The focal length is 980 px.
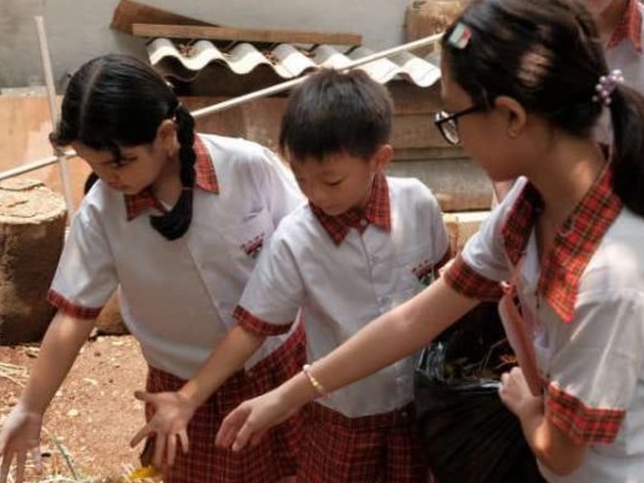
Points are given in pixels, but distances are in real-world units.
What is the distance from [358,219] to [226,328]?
496mm

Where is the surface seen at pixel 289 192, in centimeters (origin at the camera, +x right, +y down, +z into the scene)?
(-9, -13, 265)

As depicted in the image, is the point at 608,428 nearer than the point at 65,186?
Yes

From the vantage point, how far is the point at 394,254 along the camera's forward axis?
2360mm

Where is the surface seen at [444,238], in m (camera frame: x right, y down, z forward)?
(0.31, -0.01, 2.49)

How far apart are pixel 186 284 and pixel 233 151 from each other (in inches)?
14.4

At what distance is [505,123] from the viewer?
5.12 feet

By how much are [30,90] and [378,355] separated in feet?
14.6

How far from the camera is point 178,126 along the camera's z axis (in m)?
2.37

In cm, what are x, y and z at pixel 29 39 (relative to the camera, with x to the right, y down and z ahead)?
(-179, -124, 602)

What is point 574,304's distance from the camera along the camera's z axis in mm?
1521

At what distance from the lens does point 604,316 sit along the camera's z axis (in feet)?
4.91

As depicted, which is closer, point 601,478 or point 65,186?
point 601,478

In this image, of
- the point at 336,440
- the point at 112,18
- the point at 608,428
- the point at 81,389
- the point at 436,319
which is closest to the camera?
the point at 608,428

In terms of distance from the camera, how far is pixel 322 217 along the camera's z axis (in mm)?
2334

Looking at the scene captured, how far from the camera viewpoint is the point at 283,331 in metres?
2.35

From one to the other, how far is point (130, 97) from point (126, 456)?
6.78ft

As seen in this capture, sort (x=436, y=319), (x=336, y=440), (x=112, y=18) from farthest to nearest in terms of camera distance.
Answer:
(x=112, y=18) → (x=336, y=440) → (x=436, y=319)

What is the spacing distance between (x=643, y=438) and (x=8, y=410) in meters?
3.09

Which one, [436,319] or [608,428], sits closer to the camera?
[608,428]

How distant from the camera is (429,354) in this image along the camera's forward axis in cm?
222

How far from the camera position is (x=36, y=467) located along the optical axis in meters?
3.66

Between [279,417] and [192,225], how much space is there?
603 mm
